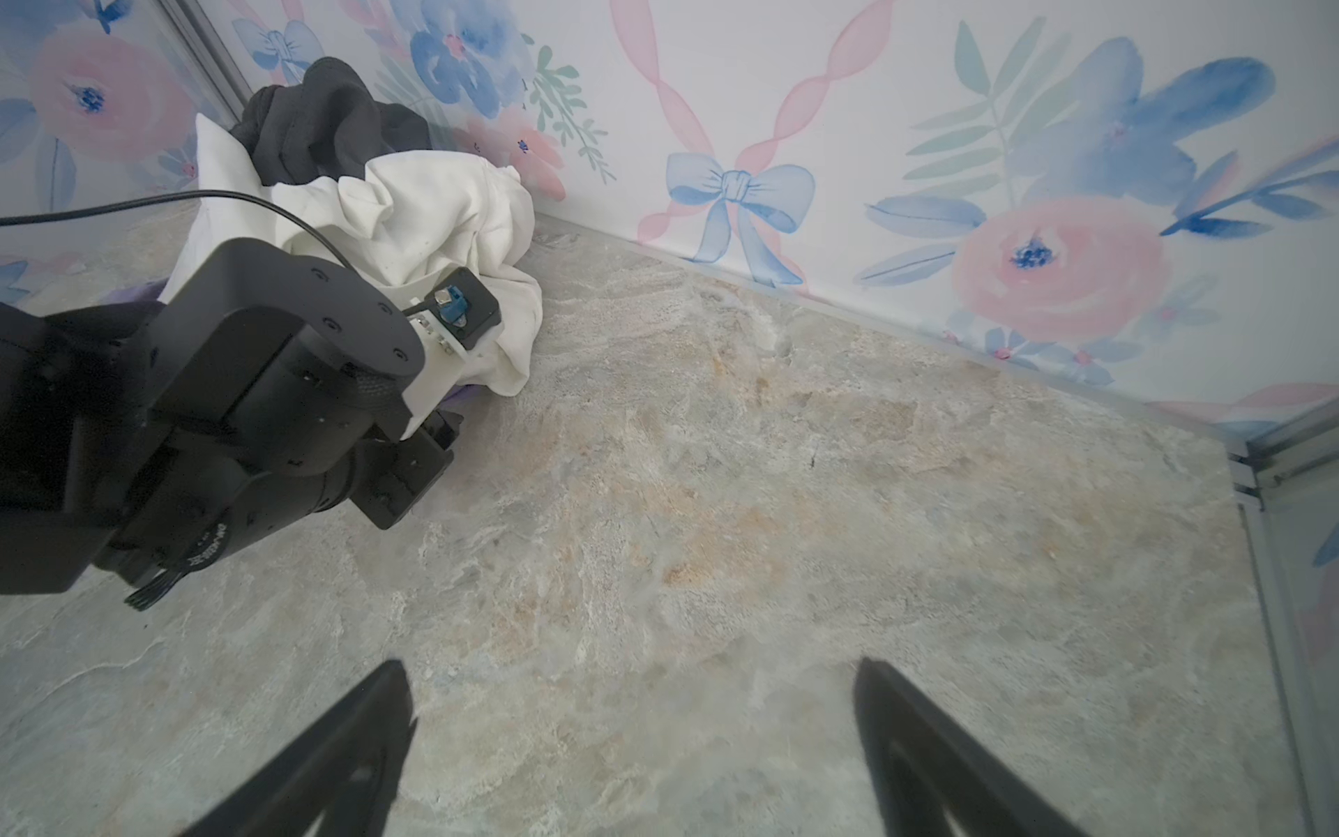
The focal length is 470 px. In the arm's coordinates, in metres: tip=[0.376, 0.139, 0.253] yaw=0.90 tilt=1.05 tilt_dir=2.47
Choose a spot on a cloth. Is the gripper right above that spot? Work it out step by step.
Cloth: pixel (314, 129)
Spot straight below the gripper: (630, 728)
Error right in the picture ≈ -0.229 m
Error up in the picture ≈ 0.344 m
Picture right, in the arm's axes = (cos(yaw), sin(yaw)) = (cos(0.90), sin(0.90)) = (0.622, 0.783)
Picture up, in the arm's axes = (-sin(yaw), cos(yaw)) = (-0.783, 0.622)
Move = error right × picture right + error up × picture up = -0.229 × (0.622, 0.783) + 0.344 × (-0.783, 0.622) = (-0.412, 0.035) m
New position = tip + move = (0.376, 0.139) + (-0.412, 0.035) = (-0.036, 0.174) m
Length of the move = √((-0.412)² + 0.035²) = 0.413 m
Lined up (within 0.02 m)? 0.413 ≥ 0.02, so no
